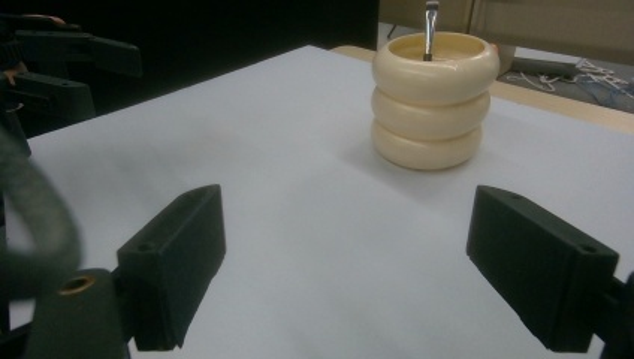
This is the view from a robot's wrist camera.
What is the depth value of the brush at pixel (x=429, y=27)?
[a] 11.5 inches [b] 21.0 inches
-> a
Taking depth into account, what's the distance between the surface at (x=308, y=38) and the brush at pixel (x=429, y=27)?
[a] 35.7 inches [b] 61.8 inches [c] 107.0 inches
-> a
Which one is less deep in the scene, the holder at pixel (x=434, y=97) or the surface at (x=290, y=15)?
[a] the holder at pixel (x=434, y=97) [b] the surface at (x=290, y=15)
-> a
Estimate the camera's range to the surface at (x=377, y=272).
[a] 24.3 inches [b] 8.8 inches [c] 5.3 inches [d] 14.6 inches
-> b
